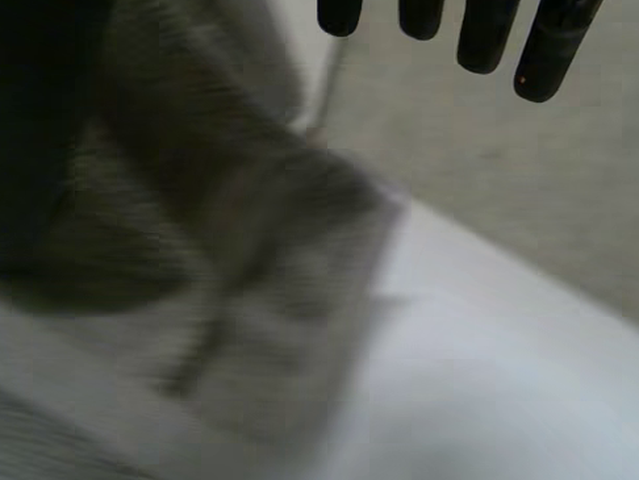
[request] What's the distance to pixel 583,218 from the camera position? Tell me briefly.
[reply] 54.8 centimeters, roughly.
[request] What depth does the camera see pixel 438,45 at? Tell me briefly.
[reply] 70.0 centimeters or so.
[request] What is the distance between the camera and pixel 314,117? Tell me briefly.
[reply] 88.5 centimeters from the camera.
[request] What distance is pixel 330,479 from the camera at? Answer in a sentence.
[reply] It's about 20.9 centimeters away.
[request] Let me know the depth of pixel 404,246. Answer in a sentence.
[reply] That's 50.3 centimeters.
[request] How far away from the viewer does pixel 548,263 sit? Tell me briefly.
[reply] Around 57.8 centimeters.
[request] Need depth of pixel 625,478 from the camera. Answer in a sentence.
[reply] That's 26.2 centimeters.
